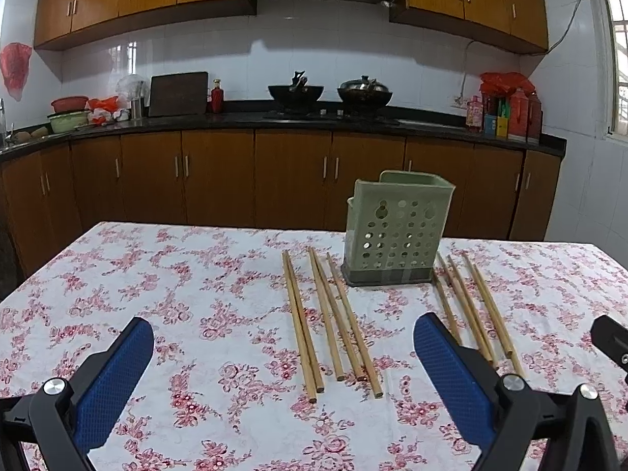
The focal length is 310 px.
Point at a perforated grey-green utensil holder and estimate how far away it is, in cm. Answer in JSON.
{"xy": [396, 215], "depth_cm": 37.3}
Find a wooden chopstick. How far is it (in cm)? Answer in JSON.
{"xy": [337, 277], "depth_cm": 41.8}
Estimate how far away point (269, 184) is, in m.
1.587
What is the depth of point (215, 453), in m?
0.186
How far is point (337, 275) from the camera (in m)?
0.424
